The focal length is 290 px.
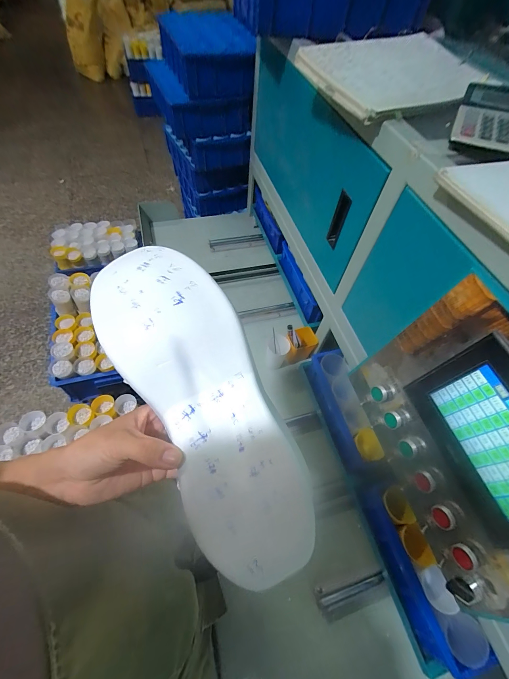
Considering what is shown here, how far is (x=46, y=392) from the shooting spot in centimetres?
124.5

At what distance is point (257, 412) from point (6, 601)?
18.9 cm

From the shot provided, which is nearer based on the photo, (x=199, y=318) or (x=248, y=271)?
(x=199, y=318)

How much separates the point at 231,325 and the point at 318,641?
660 mm

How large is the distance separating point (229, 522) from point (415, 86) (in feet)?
2.114

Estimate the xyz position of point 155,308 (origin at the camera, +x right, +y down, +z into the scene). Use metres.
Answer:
(-0.087, -0.027, 0.249)

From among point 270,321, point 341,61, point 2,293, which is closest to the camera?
point 341,61

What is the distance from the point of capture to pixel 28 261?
5.102ft

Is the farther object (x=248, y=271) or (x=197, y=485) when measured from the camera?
(x=248, y=271)

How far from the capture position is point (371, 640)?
0.548 metres

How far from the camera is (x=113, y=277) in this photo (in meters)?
0.268

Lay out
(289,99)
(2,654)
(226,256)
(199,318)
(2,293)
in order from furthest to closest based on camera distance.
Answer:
(2,293), (226,256), (289,99), (199,318), (2,654)

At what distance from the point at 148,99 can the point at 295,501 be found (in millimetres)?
2716

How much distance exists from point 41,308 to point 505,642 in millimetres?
1873

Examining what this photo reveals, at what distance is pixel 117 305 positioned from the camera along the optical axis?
257mm

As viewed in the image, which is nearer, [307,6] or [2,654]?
[2,654]

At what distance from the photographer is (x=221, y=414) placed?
0.812 feet

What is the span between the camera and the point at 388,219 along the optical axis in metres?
0.454

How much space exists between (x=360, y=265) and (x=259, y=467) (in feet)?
1.484

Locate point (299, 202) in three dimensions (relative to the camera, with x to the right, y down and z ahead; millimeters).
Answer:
(127, -391, 816)

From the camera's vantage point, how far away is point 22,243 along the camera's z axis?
1625 mm

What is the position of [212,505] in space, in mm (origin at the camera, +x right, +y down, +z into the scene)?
(-32, 128, 220)

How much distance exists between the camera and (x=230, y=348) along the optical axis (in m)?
0.258
